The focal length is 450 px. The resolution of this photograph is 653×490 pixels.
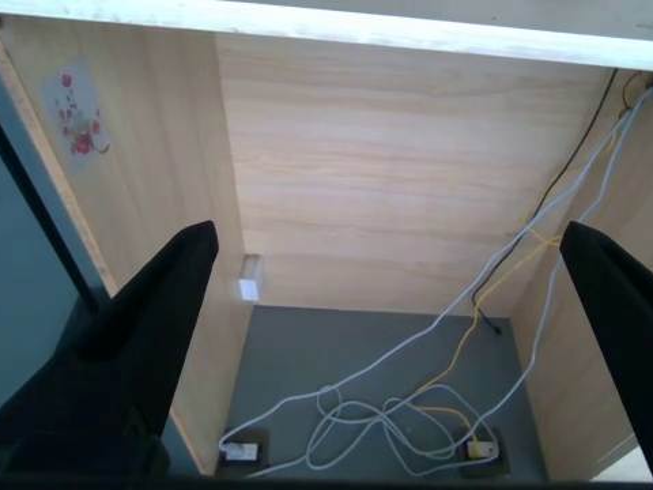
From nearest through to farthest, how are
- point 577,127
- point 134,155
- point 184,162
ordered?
point 134,155 < point 184,162 < point 577,127

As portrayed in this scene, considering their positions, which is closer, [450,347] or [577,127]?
[577,127]

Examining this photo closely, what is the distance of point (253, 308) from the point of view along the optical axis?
1.212 m

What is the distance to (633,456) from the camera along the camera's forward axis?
0.733 m

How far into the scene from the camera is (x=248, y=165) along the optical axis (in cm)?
91.3

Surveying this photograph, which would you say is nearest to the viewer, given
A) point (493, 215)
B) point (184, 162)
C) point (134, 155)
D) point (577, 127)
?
point (134, 155)

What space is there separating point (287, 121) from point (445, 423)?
2.430ft

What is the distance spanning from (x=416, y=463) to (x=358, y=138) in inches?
27.38

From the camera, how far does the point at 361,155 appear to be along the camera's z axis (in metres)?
0.884

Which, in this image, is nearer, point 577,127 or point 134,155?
point 134,155

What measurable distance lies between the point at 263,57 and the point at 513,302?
84.4cm

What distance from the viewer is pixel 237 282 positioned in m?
1.015

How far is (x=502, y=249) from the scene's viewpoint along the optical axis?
103.5 cm

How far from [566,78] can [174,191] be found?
2.153 feet

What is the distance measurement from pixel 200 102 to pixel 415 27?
50.3 cm

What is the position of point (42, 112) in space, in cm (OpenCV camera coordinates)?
(-20.9, -9.8, 36.2)

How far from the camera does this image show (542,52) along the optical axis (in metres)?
0.279

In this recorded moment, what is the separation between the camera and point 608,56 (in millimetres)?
275

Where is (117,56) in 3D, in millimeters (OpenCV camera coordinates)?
(-198, -180, 462)

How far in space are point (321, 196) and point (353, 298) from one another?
338mm

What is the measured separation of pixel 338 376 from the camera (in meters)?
1.096

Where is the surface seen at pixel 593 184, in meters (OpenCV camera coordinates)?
(0.516, -0.115, 0.850)

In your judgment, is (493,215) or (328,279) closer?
(493,215)
